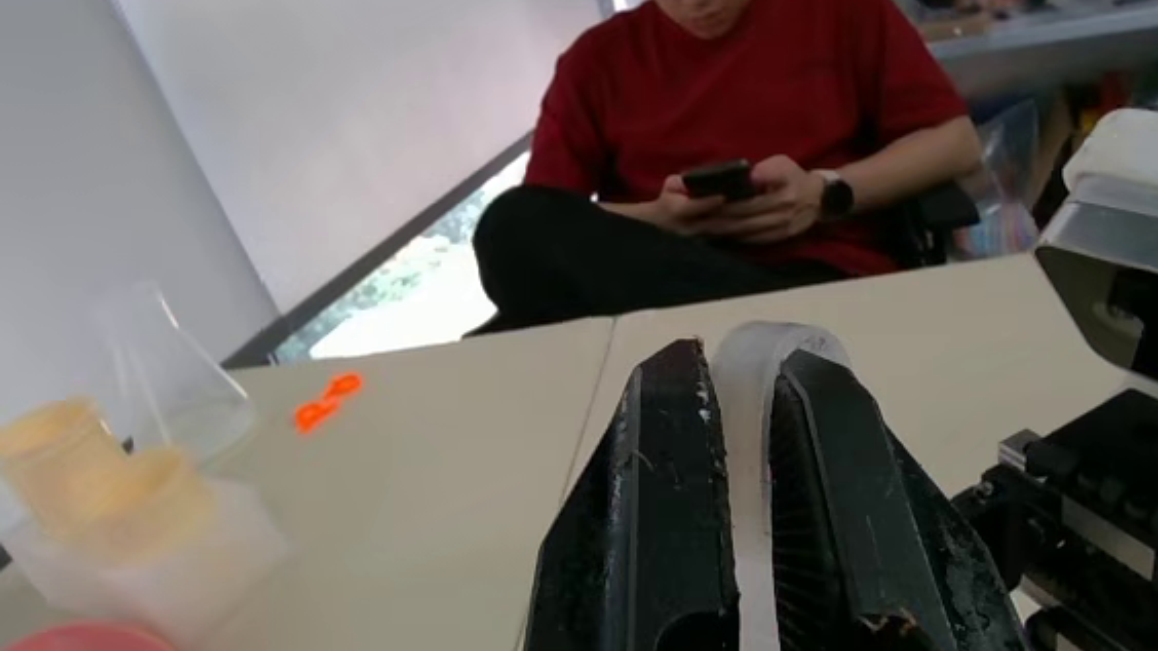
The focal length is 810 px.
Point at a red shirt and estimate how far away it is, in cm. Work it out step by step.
Position in the image: (824, 74)
Opposite edges: (543, 113), (924, 46)
Span in pixels = √((924 - 543)² + (113 - 46)²) = 387 px
True span ≈ 51.3 cm
Depth = focal length × true span / span in pixels = 810 × 51.3 / 387 = 107.4 cm
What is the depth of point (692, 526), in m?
0.07
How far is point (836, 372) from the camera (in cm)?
8.8
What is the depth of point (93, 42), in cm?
78.8
